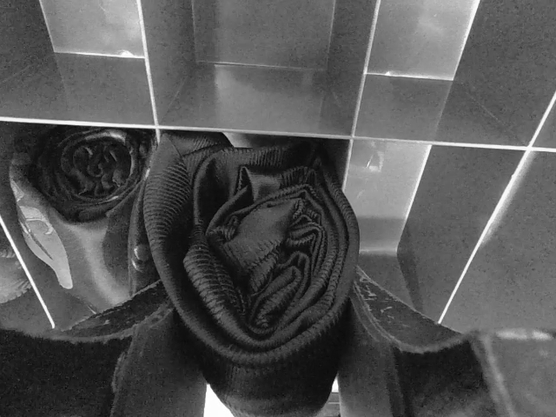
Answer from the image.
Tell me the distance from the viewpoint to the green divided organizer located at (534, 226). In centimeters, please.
19.1 cm
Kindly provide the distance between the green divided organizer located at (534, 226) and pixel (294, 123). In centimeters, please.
15.3 cm
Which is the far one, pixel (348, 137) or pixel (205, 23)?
pixel (205, 23)
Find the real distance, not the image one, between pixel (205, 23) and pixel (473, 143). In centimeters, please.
11.4 cm
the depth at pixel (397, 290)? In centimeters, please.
21.1 cm
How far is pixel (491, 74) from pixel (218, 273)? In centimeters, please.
13.0 cm
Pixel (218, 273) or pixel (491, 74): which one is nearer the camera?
pixel (218, 273)
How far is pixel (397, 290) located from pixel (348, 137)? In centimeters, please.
12.8 cm
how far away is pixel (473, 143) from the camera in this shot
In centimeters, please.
11.8 cm
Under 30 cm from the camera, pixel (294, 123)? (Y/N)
Y
